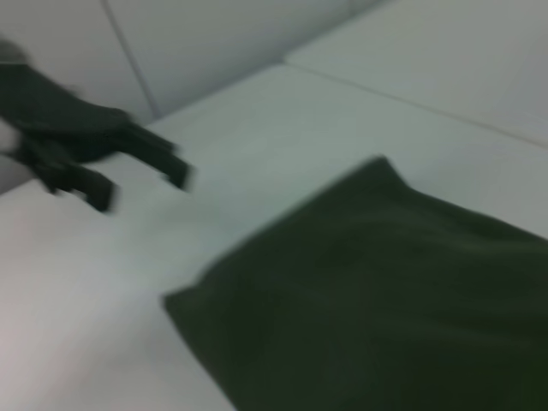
Operator: Range to the shirt located at (385,292)? (in inches) Round it. Return JSON.
Robot: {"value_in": 15}
Operator: Tell me the distance between the shirt located at (385,292) and point (314,32). (in inches) Round it. Return JSON.
Robot: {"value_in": 25}
Operator: Work out how far point (14,325) is from the camera's viewpoint. (in inches) Round it. Return JSON.
Robot: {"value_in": 18}
Operator: Point (314,32) or point (486,336), farther from camera? Return JSON.
Robot: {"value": "point (314,32)"}
Operator: How far from the camera would you say point (495,21) is? (in inches) Round it. Return JSON.
Robot: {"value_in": 29}
Operator: Could you estimate how far point (437,96) is from the camera? (in inches) Round it. Return JSON.
Robot: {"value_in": 24}
Operator: Based on this photo, what's the distance between point (437,96) and point (14,325)? (in inches) Round it. Return JSON.
Robot: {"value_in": 20}
Operator: What's the distance from my viewpoint to point (485,176)? (in inches) Round it. Return JSON.
Robot: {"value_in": 18}
